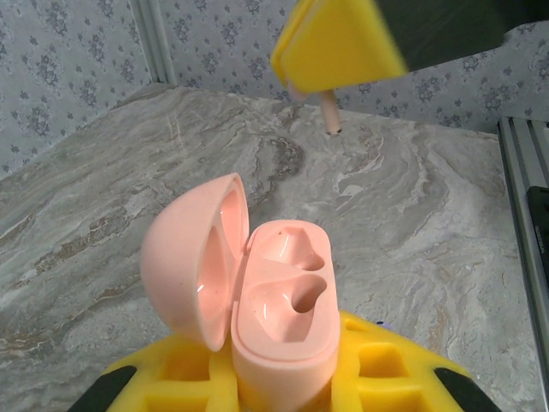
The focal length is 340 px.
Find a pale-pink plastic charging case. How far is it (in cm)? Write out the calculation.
Pixel: (266, 287)
Edge pixels: (171, 203), (335, 367)
Apparent span = sqrt((335 - 171)**2 + (367 - 203)**2) = 232 px
Actual span ~ 4.4 cm
Depth = focal length * actual span / apparent span = 340 * 4.4 / 232 = 6.4 cm
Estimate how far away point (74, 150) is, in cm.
55.9
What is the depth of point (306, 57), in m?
0.113
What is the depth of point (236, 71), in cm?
74.6
